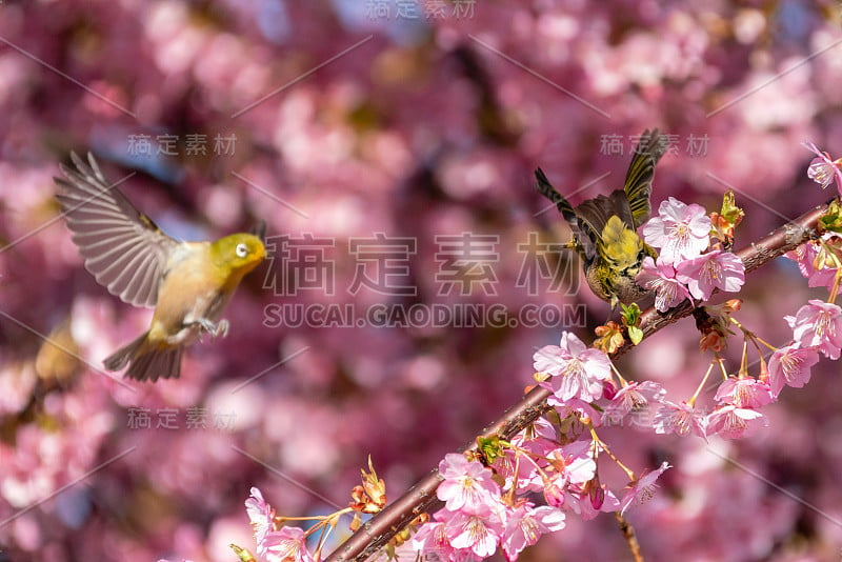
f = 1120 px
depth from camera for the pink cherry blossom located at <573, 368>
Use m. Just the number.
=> 0.535
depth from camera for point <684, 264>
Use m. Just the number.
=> 0.540
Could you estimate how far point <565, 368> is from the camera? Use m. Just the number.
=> 0.535
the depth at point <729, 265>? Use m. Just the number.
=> 0.540
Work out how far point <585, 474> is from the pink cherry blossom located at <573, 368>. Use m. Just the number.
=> 0.055
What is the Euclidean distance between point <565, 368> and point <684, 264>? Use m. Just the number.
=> 0.076
